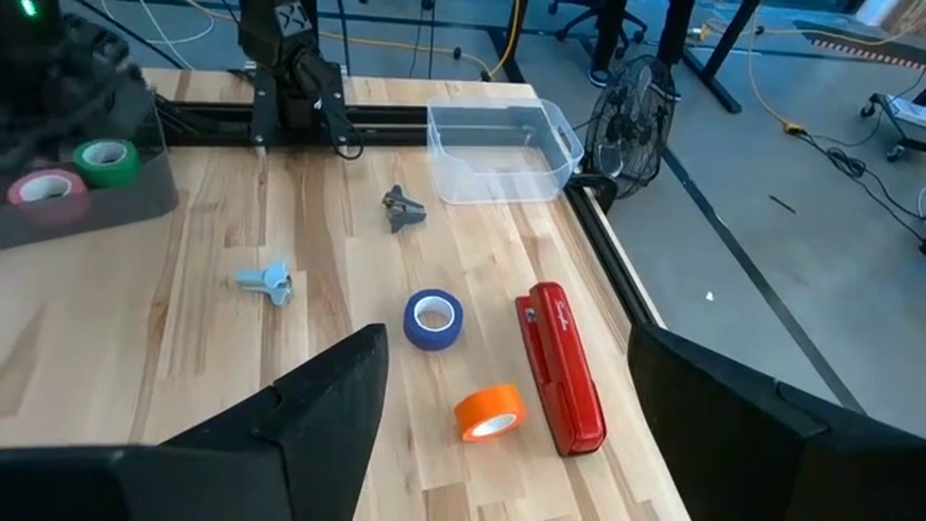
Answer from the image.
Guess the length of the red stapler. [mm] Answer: 169 millimeters
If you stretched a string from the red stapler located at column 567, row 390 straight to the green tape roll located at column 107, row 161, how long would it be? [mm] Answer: 579 millimeters
